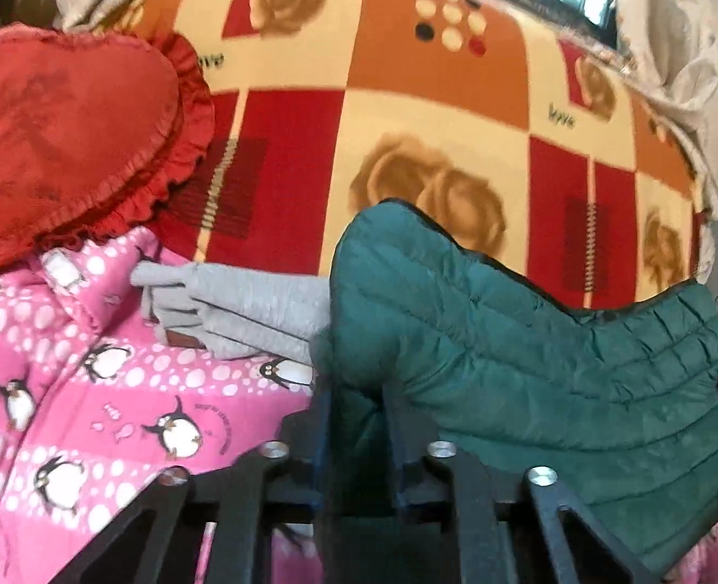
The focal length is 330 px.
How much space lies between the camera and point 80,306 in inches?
9.35

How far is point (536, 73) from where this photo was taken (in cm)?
37.7

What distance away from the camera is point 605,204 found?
42.6cm

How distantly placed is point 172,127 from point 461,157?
368 millimetres

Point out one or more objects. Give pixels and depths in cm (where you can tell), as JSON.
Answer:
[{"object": "pink penguin-print quilt", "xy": [88, 403], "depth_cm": 20.7}, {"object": "dark green quilted puffer jacket", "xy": [536, 354]}, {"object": "folded grey sweatshirt", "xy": [246, 317], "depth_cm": 28.3}, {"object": "red heart cushion", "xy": [46, 138]}]

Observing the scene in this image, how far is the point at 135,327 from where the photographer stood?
298mm

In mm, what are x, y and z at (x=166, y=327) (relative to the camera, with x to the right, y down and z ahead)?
(-182, 32, 276)

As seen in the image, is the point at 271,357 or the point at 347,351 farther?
the point at 271,357

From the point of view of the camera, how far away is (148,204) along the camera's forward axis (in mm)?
311

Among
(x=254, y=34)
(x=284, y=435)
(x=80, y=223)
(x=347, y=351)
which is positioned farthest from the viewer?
(x=254, y=34)

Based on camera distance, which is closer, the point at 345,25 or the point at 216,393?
the point at 216,393

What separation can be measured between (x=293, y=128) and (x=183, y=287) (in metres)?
0.230

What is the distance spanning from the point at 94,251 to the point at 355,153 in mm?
312

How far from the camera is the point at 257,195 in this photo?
14.15 inches

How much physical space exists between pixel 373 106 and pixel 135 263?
0.329 metres

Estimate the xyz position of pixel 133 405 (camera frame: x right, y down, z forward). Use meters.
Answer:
(-0.191, 0.093, 0.223)

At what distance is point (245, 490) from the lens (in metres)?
0.060

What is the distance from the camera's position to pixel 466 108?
0.377m
